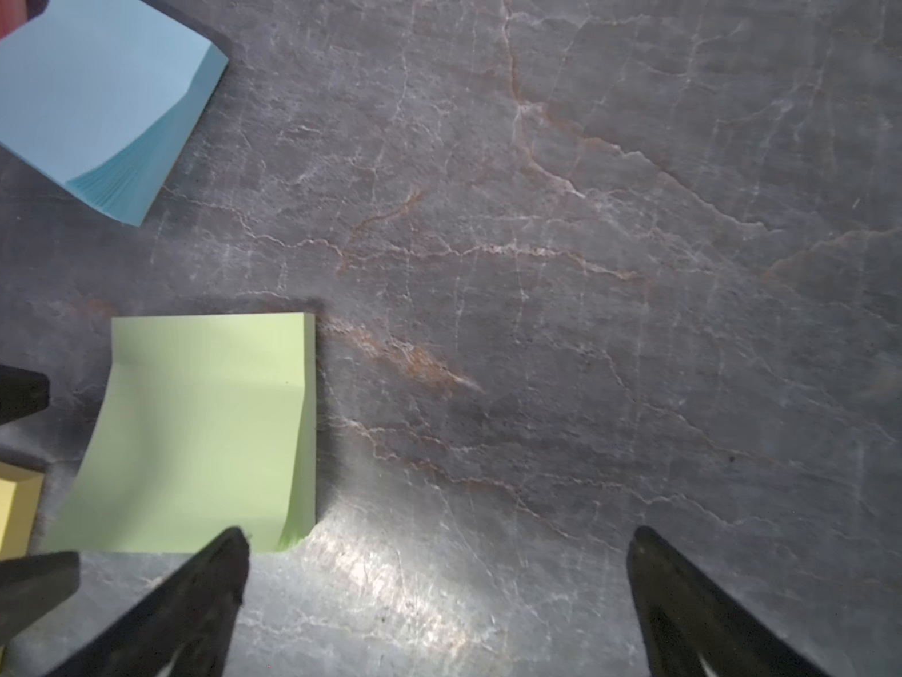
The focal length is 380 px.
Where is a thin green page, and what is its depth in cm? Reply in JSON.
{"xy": [200, 459], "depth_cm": 13.9}
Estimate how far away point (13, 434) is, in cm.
15.9
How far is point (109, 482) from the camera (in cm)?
14.3
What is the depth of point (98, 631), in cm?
15.0
